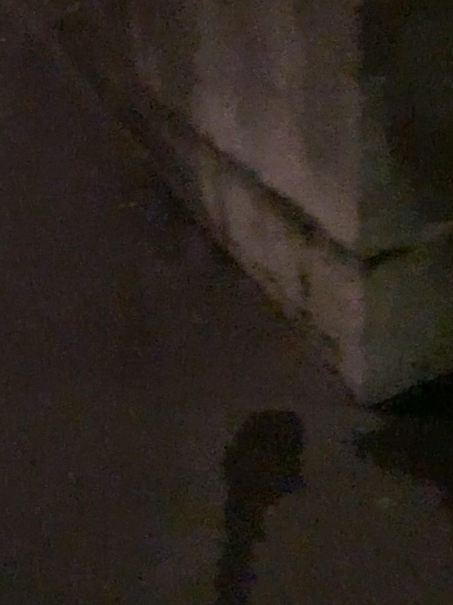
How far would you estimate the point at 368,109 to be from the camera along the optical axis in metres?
1.49

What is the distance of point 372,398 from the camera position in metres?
1.78

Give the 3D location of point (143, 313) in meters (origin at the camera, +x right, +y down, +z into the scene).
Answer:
(-0.19, 0.02, 2.09)

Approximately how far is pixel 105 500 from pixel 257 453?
0.29 meters

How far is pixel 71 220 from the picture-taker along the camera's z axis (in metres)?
2.40

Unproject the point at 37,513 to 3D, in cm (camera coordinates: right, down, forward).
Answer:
(-34, 38, 167)

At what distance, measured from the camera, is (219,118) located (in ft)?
6.48

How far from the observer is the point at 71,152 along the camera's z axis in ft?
8.78

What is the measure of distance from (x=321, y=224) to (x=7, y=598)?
0.85 meters

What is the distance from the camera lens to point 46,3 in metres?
3.09

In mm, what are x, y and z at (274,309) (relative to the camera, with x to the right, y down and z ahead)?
(108, 14, 2018)

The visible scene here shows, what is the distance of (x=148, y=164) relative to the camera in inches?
101

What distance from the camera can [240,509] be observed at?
1640mm

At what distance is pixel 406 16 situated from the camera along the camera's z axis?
143 centimetres

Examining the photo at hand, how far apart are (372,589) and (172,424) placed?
514 millimetres
